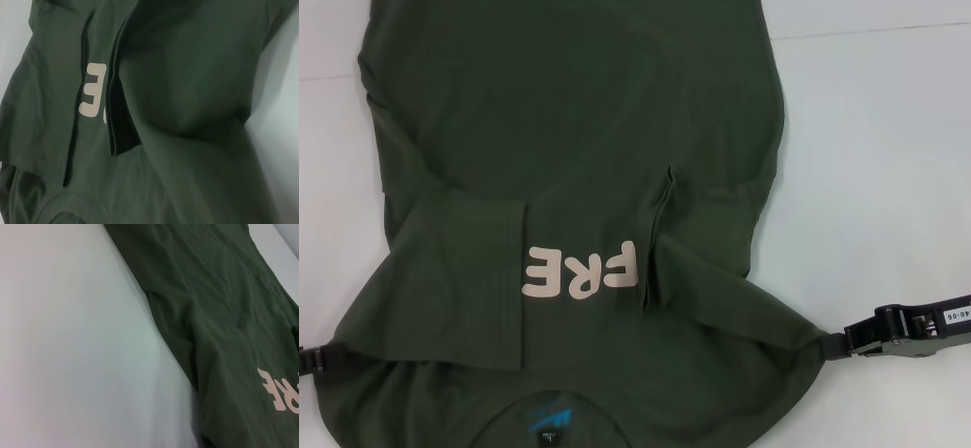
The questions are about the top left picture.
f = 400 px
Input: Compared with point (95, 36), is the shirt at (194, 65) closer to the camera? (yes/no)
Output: yes
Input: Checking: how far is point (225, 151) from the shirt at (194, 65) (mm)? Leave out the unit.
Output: 61
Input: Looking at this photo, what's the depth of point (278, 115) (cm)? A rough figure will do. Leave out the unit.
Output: 23
